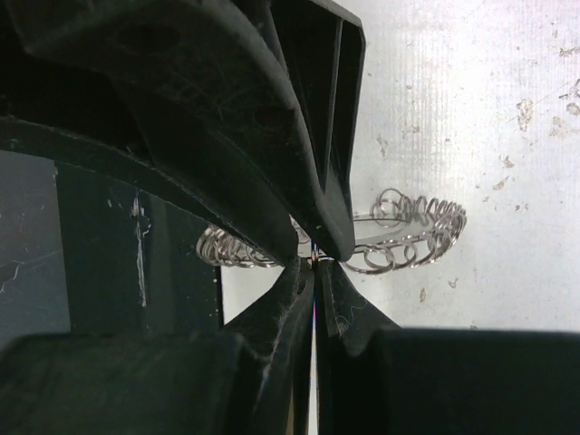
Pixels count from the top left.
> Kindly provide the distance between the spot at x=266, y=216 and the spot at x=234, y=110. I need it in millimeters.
60 millimeters
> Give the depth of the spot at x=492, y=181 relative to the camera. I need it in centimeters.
26.8 centimeters
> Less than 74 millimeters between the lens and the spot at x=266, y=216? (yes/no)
No
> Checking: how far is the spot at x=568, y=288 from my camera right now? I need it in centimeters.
26.5 centimeters
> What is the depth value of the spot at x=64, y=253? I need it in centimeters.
34.5 centimeters
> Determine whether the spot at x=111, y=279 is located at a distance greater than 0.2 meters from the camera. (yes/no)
Yes
